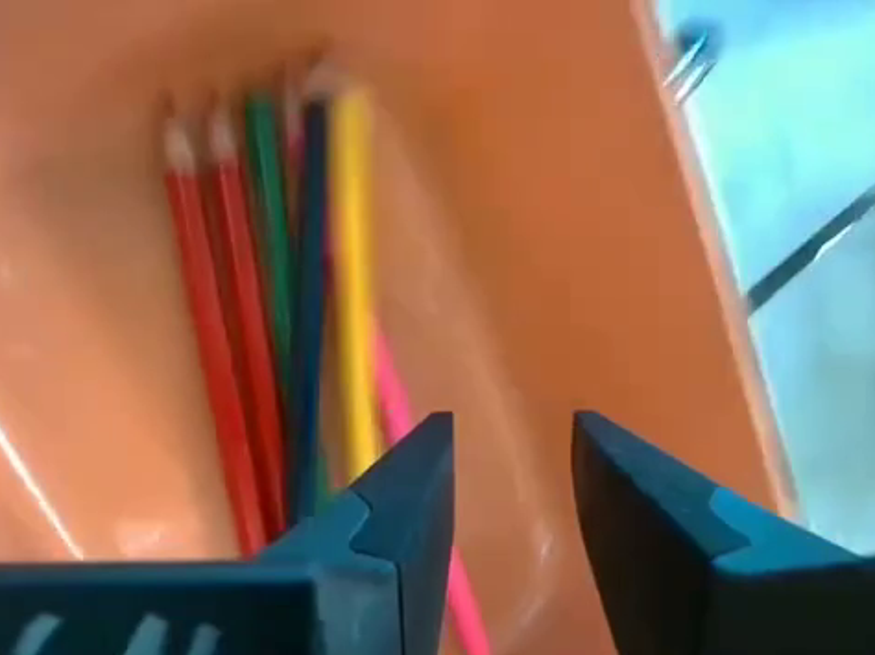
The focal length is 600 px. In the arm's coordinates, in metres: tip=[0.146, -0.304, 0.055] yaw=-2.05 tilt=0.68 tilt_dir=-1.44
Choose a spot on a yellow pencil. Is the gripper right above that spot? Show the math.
Yellow pencil: at (351, 109)
Where the gripper would land: (368, 403)
Gap right in the picture ≈ -0.005 m
Gap up in the picture ≈ 0.080 m
Picture right, in the arm's axes = (cos(yaw), sin(yaw)) = (cos(-2.05), sin(-2.05)) = (-0.461, -0.887)
Picture up, in the arm's axes = (-sin(yaw), cos(yaw)) = (0.887, -0.461)
Move = gap right × picture right + gap up × picture up = -0.005 × (-0.461, -0.887) + 0.080 × (0.887, -0.461) = (0.073, -0.032) m
Goal = tip + move = (0.146, -0.304) + (0.073, -0.032) = (0.219, -0.336) m
Distance to move = √(0.073² + (-0.032)²) = 0.080 m
Lined up (within 0.02 m)? 0.080 ≥ 0.02, so no
